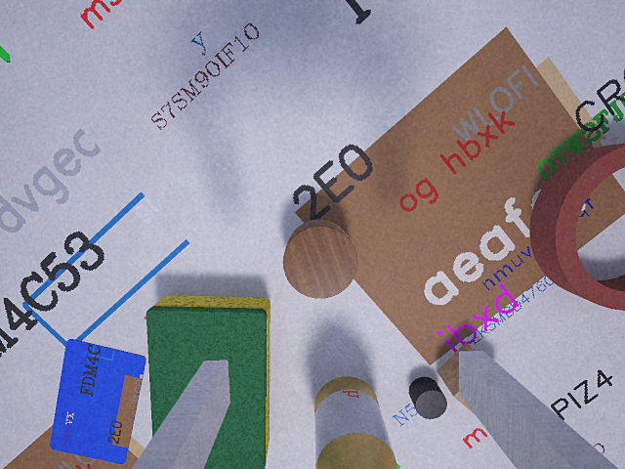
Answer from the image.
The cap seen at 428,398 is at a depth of 22.6 cm.
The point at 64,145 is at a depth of 21.4 cm.
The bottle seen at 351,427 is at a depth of 19.1 cm.
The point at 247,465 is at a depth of 22.1 cm.
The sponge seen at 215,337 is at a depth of 20.7 cm.
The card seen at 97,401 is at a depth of 24.1 cm.
